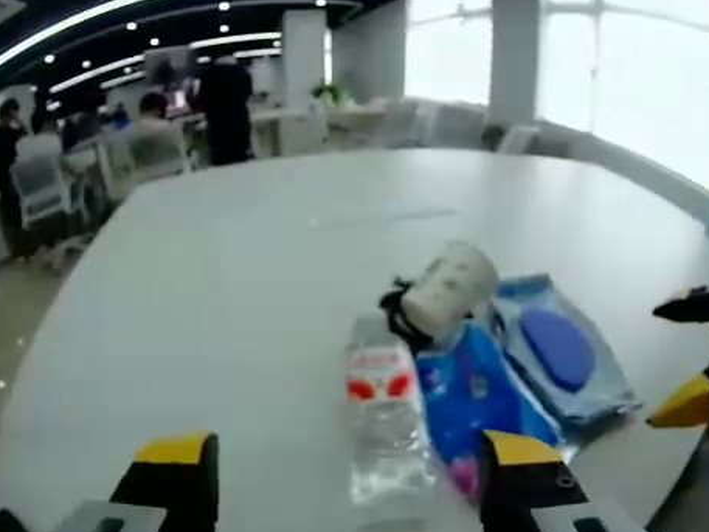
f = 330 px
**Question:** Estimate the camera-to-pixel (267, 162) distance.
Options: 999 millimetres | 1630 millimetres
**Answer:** 999 millimetres

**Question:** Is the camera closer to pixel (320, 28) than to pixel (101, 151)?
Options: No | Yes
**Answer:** No

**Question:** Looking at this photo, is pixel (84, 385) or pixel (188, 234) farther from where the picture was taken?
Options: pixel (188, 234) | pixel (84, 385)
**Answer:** pixel (188, 234)

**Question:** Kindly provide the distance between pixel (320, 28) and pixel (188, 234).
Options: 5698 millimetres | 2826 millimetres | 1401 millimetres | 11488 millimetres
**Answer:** 5698 millimetres

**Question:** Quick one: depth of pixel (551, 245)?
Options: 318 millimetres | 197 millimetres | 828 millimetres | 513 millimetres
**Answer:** 513 millimetres

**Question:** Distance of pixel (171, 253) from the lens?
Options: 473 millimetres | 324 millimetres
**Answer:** 473 millimetres

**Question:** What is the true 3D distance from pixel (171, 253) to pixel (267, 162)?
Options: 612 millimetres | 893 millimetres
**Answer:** 612 millimetres

